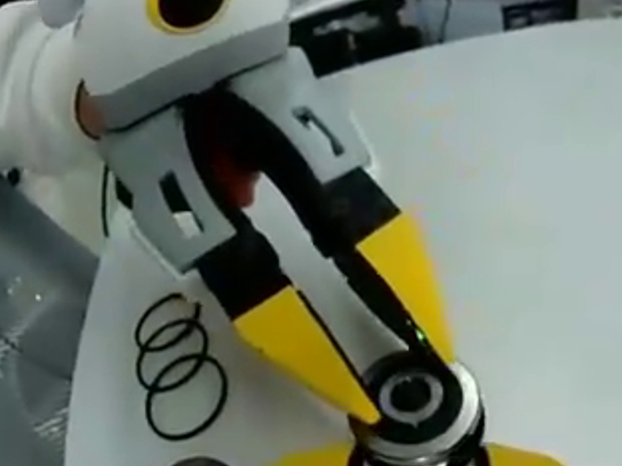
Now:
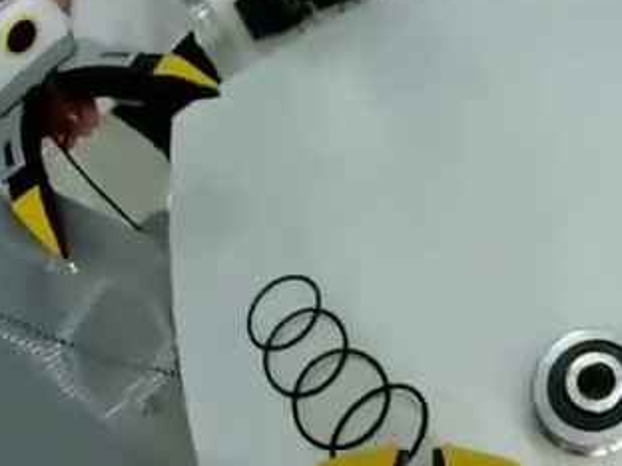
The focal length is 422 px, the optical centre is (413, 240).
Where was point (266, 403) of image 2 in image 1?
[130, 392]
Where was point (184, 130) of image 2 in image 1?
hidden
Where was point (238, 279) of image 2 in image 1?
[142, 291]
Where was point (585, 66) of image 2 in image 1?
[498, 139]
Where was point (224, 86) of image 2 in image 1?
hidden
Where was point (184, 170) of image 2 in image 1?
hidden
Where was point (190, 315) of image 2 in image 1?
[97, 315]
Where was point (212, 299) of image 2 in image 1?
[117, 304]
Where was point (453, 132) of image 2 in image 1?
hidden
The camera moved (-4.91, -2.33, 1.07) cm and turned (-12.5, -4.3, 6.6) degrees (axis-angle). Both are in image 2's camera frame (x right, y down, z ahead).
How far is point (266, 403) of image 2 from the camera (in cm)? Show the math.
In image 1: (130, 392)
Lens distortion: too large to triangulate
Depth by eye ≈ 17.2 cm
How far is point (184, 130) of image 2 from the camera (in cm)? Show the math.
In image 1: hidden, so can't triangulate
Depth by eye ≈ 42.5 cm
